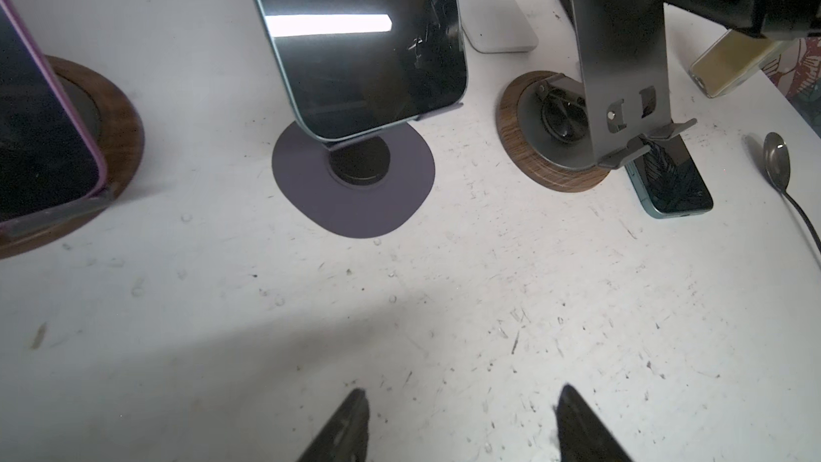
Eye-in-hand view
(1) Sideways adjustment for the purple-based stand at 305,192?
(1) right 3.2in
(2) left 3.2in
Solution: (2) left 3.2in
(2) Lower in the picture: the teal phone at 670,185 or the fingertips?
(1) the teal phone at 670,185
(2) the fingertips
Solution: (2) the fingertips
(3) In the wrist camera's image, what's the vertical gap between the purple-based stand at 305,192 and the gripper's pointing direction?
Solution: up 0.7in
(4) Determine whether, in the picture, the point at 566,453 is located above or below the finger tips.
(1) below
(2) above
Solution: (1) below
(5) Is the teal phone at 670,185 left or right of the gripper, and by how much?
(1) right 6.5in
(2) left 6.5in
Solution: (1) right 6.5in
